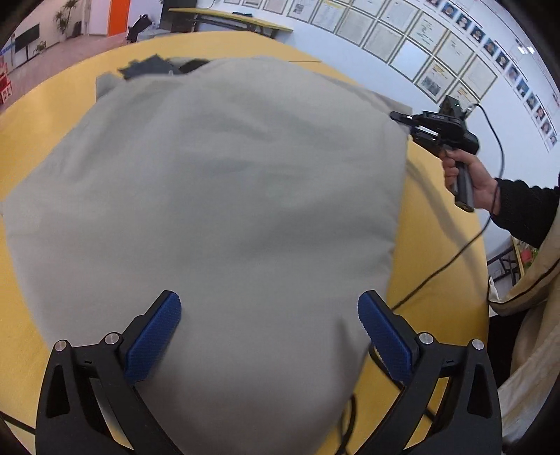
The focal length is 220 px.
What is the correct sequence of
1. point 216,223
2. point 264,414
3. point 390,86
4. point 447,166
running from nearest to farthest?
point 264,414 → point 216,223 → point 447,166 → point 390,86

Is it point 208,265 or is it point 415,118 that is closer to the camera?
point 208,265

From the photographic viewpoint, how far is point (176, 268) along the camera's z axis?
120 millimetres

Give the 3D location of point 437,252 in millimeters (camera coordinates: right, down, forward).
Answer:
(268, 36, 270)

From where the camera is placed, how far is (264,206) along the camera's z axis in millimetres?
152

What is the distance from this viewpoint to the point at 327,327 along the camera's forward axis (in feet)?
0.397

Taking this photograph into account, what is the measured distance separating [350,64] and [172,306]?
1.975 meters

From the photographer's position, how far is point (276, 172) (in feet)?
0.557

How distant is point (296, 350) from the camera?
0.362 feet

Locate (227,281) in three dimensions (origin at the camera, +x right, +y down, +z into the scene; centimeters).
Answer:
(-2.7, 3.1, 12.3)

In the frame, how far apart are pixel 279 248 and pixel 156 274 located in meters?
0.081

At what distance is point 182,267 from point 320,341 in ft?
0.312

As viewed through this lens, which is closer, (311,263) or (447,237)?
(311,263)

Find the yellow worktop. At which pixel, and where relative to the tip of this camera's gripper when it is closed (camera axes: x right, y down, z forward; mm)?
[438, 245], offset (278, -10, 148)

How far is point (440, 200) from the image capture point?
0.366 meters

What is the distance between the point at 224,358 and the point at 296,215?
107 millimetres

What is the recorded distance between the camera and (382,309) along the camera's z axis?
8.9cm

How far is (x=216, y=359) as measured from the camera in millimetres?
98

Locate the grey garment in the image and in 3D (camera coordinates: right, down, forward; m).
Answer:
(216, 196), at (-0.039, -0.024, 0.149)
